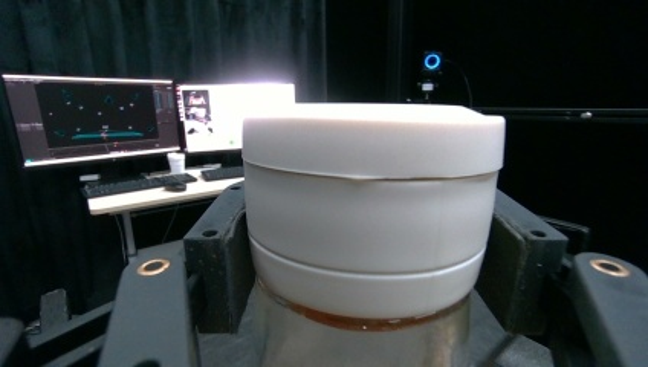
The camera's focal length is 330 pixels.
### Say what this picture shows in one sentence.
A gripper's dark jaws are around a white-topped container in a dark room with a computer desk in the background.

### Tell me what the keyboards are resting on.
The light-coloured desk

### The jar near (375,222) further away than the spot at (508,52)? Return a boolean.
false

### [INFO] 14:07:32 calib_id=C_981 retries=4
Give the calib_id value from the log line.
C_981

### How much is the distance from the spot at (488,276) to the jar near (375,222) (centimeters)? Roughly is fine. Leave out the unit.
4

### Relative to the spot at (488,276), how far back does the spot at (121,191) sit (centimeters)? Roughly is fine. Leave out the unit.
122

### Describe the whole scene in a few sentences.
A dark gripper holds a clear container with a large white screw-on style top close to the camera. Behind it on the left is a light-coloured desk with two lit monitors, keyboards and a white cup. Dark curtains cover the background, and a device with a glowing blue ring is at the upper right.

